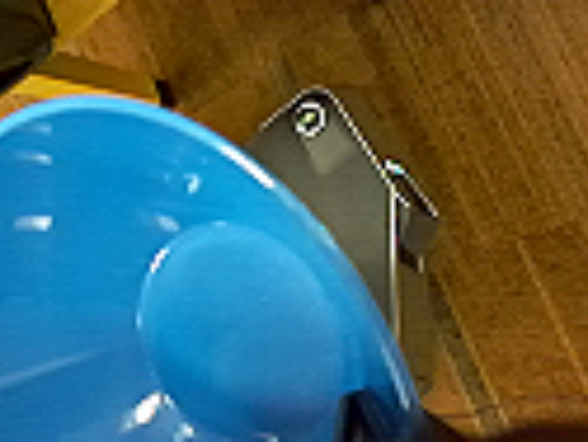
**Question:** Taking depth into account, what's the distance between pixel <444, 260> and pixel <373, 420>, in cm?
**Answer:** 89.7

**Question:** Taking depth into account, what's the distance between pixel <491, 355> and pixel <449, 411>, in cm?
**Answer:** 17.5

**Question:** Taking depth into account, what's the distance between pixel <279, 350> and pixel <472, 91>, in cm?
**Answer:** 85.7

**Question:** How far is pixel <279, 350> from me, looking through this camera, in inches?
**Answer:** 6.3

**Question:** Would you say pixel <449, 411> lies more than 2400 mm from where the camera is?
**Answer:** No.

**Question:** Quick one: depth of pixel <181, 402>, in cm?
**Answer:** 19.3

